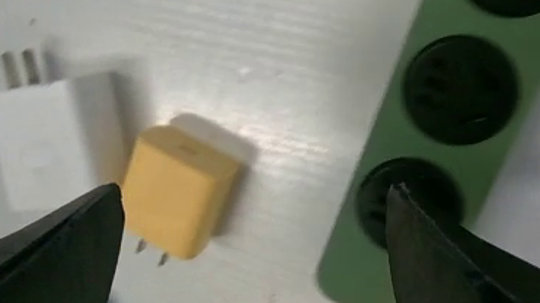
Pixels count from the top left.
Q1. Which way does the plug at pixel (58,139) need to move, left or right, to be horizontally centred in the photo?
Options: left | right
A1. right

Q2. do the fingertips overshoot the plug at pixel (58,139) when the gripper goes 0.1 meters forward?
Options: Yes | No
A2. Yes

